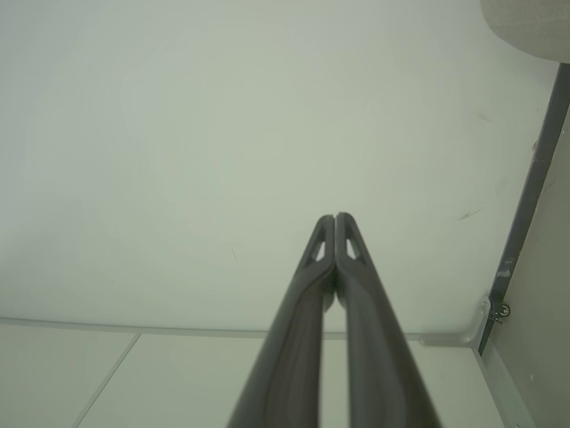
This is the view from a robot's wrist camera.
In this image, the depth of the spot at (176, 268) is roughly 104 cm.
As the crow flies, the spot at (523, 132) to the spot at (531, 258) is 37 cm.
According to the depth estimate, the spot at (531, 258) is 78 cm from the camera.
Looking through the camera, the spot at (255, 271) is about 101 cm away.
